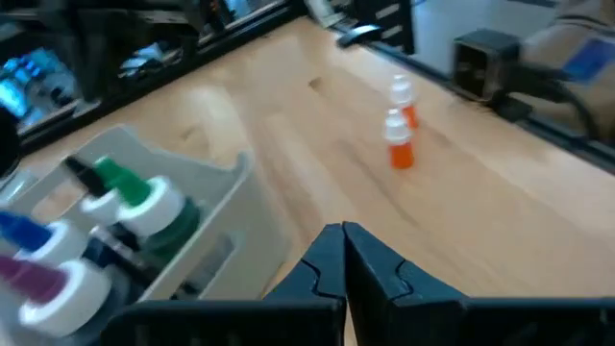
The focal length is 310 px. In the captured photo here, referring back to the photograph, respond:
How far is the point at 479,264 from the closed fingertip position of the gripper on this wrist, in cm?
11.7

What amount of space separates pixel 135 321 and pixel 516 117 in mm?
267

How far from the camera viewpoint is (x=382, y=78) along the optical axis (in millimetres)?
351

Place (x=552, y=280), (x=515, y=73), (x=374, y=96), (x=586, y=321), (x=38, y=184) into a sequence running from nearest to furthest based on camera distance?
(x=586, y=321), (x=552, y=280), (x=515, y=73), (x=38, y=184), (x=374, y=96)

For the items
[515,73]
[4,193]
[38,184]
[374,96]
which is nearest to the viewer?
[515,73]

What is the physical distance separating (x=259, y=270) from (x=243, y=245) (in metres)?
0.027

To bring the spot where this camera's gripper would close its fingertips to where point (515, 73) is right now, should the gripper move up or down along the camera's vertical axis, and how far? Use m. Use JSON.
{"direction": "up", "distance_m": 0.095}

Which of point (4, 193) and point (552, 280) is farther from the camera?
point (4, 193)

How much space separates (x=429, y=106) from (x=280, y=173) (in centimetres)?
15.3

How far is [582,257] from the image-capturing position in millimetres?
165

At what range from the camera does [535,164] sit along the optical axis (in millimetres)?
213

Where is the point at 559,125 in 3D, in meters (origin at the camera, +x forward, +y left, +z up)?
(0.216, -0.175, 0.036)

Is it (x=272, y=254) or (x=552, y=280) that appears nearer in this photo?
(x=552, y=280)

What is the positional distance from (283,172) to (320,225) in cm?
7.6

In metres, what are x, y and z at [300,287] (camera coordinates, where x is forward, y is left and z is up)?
(0.063, 0.002, -0.022)

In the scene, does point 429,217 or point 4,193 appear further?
point 4,193

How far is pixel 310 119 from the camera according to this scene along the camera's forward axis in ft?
1.109

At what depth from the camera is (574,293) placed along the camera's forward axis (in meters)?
0.155

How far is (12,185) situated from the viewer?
1.434 feet

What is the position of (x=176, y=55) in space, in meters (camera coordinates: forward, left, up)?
(0.595, 0.257, 0.233)

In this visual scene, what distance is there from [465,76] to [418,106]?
5.5 cm

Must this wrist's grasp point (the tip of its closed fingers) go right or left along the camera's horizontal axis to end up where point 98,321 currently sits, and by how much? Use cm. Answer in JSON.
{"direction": "left", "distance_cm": 11.6}

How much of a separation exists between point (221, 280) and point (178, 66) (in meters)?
0.514

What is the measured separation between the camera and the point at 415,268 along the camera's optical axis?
71 millimetres

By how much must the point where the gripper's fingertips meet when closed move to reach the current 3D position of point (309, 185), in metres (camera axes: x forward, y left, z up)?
(0.159, 0.010, 0.012)

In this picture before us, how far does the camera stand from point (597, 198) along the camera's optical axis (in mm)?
184

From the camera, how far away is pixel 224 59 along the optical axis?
22.51 inches
